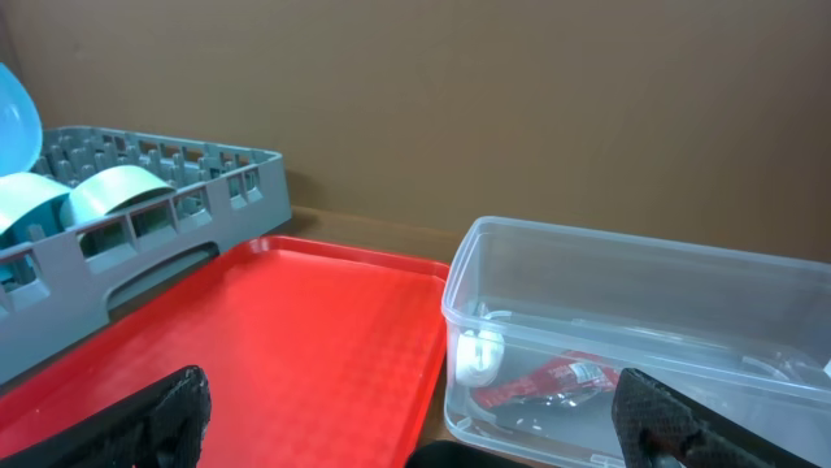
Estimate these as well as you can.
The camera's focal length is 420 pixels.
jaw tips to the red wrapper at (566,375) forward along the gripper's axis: 6.1 in
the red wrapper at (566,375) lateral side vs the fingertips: right
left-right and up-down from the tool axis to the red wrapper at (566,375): right 4.2 in; down 5.5 in
